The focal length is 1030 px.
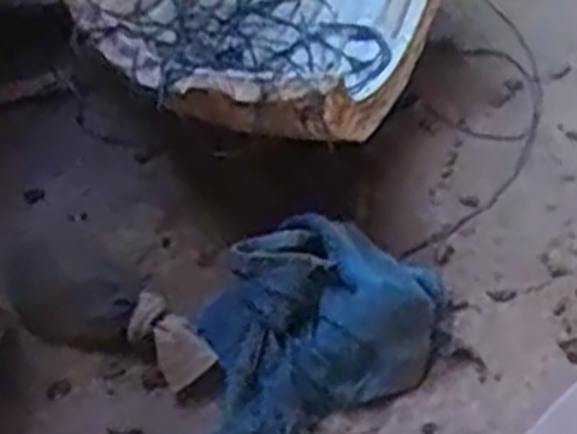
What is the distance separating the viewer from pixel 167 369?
86.2 cm

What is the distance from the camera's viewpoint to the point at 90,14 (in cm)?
88.5

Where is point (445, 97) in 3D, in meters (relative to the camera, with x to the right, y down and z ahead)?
(0.153, -0.116, 1.002)

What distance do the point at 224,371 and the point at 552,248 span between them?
32.1 cm

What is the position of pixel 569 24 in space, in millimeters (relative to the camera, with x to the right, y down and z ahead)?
(288, -197, 1053)

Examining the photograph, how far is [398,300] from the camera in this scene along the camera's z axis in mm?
843

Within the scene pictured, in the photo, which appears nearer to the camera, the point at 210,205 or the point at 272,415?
the point at 272,415

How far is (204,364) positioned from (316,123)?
22.1 cm

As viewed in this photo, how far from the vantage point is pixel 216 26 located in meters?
1.03

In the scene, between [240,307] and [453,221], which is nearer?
[240,307]

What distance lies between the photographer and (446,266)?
2.995 feet

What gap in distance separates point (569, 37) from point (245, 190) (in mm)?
374

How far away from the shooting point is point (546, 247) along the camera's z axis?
0.93 meters

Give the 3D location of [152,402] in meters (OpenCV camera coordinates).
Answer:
(-0.113, 0.155, 0.857)

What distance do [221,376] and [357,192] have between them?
0.22m

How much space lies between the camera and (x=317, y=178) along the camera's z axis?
3.131 feet

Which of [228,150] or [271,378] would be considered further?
[228,150]

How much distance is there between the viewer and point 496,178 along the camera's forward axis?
0.97 m

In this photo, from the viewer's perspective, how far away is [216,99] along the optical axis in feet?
2.75

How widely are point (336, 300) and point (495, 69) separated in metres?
0.33

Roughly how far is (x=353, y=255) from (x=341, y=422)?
13.9 cm
